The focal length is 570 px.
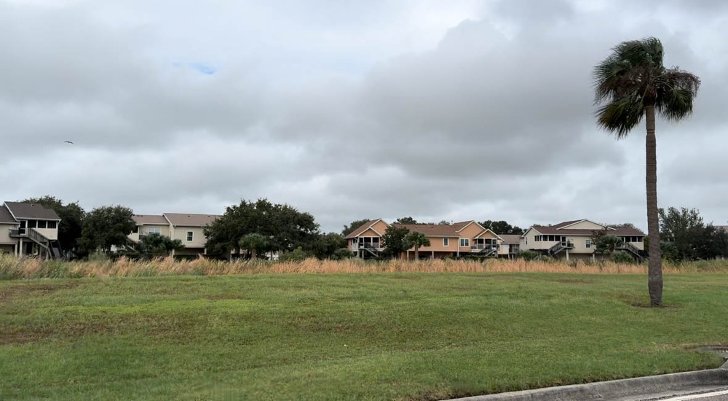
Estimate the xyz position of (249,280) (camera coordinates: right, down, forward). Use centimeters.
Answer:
(-390, 271, 1953)

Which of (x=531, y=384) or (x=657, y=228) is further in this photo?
(x=657, y=228)

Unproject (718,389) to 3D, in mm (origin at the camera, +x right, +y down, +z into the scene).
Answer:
(5472, 2913, 8844)

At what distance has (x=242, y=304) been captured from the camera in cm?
1409

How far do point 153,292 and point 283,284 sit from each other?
415cm

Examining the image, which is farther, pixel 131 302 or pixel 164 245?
pixel 164 245

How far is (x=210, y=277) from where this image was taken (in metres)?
20.5

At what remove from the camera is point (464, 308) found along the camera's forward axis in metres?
15.0

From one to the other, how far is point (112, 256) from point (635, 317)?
1330 inches

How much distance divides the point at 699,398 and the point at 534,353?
2.69 m

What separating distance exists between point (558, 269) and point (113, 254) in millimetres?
30820

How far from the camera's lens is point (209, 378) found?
8164 millimetres

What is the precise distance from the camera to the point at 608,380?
8812 millimetres

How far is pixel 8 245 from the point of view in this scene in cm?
5884

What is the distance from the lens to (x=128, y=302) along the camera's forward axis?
1375cm

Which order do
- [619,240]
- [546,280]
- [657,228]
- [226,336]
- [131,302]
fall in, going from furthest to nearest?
[619,240] → [546,280] → [657,228] → [131,302] → [226,336]

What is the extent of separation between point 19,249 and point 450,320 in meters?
58.9

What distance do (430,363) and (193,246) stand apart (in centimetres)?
7033

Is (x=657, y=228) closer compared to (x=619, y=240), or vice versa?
(x=657, y=228)

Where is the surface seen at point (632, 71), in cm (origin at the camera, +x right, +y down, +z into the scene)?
(825, -394, 1759)

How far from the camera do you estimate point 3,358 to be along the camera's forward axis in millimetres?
8867

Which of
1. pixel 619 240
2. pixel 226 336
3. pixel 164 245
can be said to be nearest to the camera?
pixel 226 336

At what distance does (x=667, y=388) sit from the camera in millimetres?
8945
